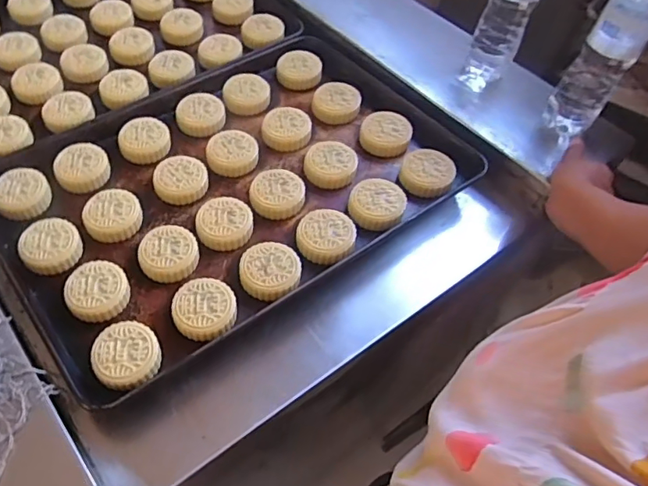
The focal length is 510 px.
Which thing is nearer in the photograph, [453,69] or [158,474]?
[158,474]

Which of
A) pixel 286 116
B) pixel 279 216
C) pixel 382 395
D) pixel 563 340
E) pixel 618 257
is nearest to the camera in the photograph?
pixel 563 340

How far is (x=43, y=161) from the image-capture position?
664mm

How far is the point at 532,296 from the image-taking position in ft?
3.793

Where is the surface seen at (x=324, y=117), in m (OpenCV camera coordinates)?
(-0.004, -0.188, 0.802)

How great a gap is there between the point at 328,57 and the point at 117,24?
368 millimetres

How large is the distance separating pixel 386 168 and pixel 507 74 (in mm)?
267

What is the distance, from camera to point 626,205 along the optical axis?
23.62 inches

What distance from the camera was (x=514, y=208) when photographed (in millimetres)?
760

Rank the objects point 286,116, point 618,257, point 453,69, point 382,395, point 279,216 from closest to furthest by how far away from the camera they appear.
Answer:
point 618,257, point 279,216, point 286,116, point 453,69, point 382,395

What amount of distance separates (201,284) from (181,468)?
7.82 inches

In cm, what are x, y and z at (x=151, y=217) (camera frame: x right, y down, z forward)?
(-22.7, -3.4, 65.6)

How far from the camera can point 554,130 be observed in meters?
0.798

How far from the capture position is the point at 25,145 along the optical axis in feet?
2.219

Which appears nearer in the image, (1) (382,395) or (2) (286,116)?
(2) (286,116)

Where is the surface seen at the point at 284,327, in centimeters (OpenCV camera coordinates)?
(-4.9, 10.1, 60.3)

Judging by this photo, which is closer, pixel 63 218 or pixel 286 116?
pixel 63 218

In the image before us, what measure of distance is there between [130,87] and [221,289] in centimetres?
38.8

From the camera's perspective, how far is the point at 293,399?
556 millimetres

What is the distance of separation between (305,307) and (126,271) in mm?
221

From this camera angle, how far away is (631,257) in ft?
1.882

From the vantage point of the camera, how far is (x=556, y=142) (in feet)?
2.605

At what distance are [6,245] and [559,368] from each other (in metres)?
0.604
